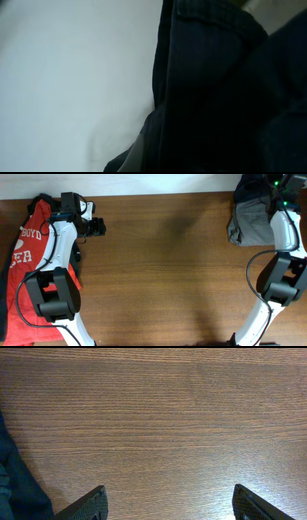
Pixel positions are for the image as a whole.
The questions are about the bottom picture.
- From the tips of the fingers, how far is it to the navy garment located at [13, 491]?
1) 0.17 meters
2) 0.11 meters
3) 0.07 meters
- 1
